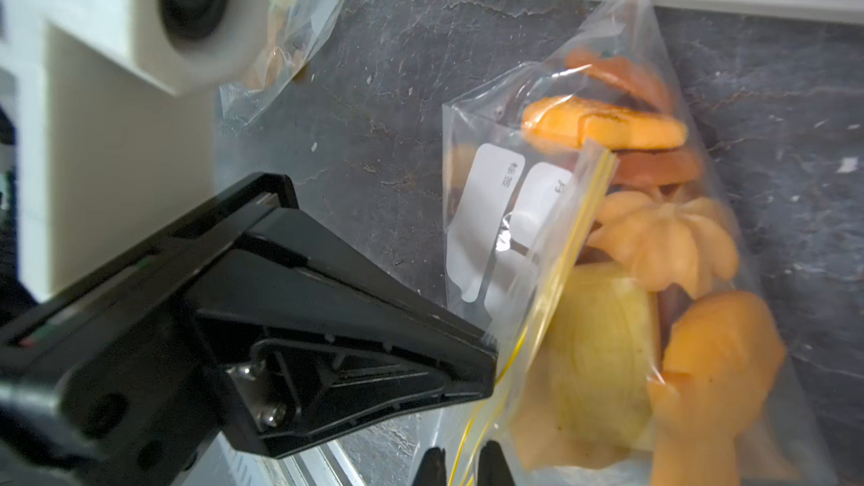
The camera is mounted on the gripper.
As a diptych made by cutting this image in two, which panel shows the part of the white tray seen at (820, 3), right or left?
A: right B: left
A
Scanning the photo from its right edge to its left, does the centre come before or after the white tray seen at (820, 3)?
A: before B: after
B
